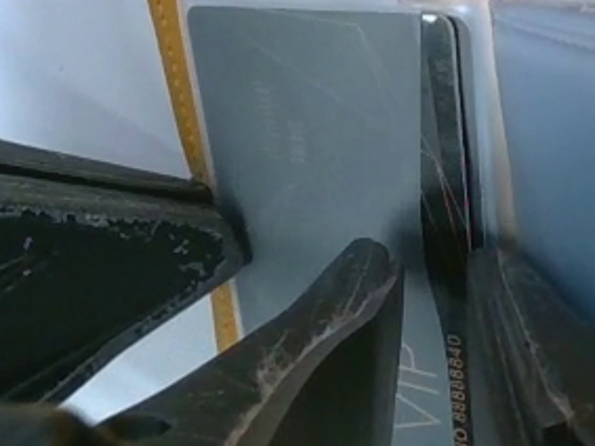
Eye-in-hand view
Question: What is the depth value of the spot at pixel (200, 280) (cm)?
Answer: It's 18.0 cm away.

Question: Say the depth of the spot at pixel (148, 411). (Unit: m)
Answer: Estimated at 0.085 m.

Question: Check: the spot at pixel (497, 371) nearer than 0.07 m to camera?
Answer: No.

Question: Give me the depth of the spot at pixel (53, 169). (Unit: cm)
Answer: About 16.9 cm.

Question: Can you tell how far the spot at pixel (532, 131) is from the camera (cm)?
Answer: Close to 13.3 cm.

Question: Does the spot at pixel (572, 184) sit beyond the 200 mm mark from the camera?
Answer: No.

